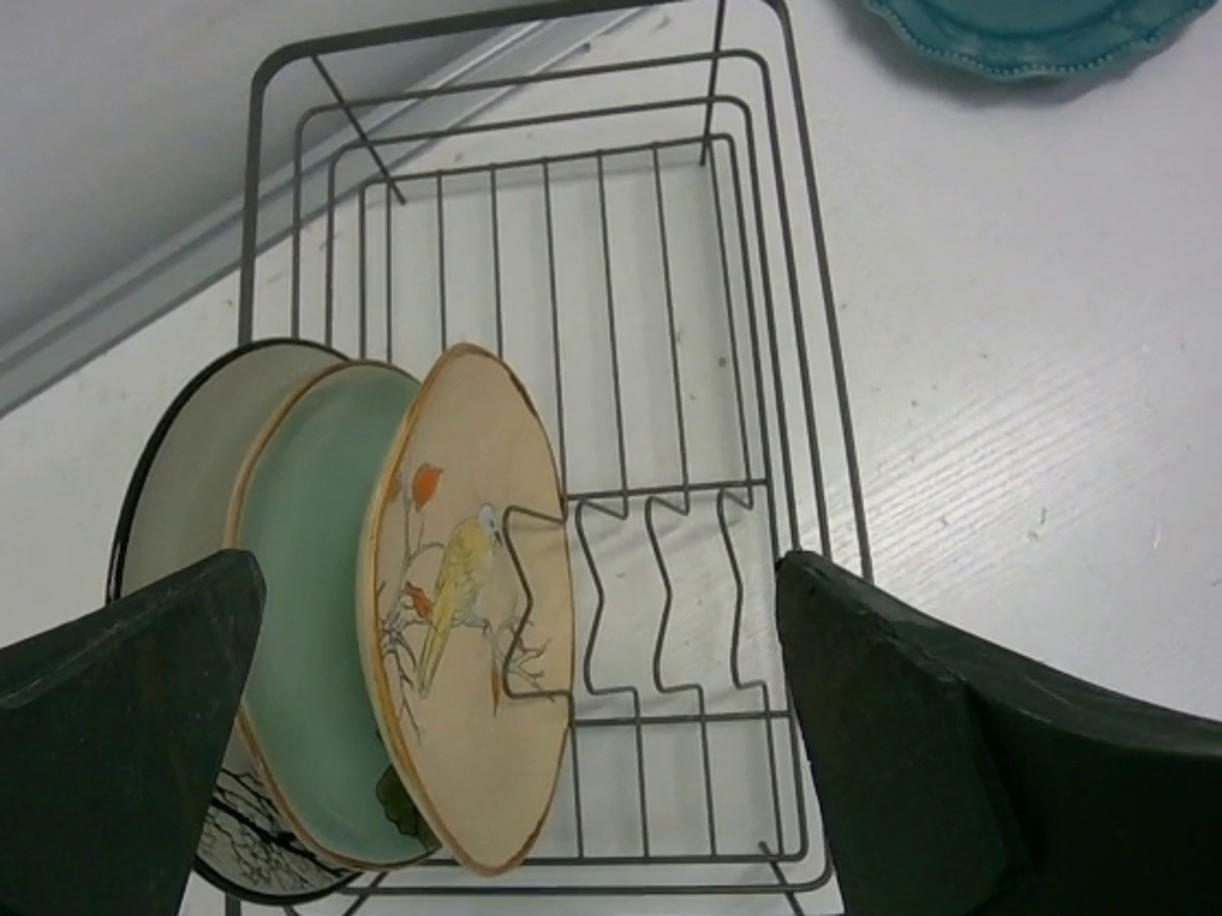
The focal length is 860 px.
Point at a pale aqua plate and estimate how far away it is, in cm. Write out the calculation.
Location: (309, 479)
Opposite edges: (319, 376), (337, 861)
Size in the image = √((337 − 319)² + (861 − 376)²) = 485 px
Actual size ≈ 16.5 cm
Depth = focal length × actual size / size in the image = 860 × 16.5 / 485 = 29.3 cm
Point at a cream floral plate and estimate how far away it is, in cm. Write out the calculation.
Location: (468, 659)
Opposite edges: (466, 346), (466, 866)
Size in the image = 866 − 346 = 520 px
Actual size ≈ 18.5 cm
Depth = focal length × actual size / size in the image = 860 × 18.5 / 520 = 30.6 cm
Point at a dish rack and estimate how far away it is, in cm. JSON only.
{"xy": [606, 221], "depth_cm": 47.2}
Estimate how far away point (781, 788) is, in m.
0.401
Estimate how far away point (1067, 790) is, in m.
0.066
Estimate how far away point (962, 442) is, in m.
0.421
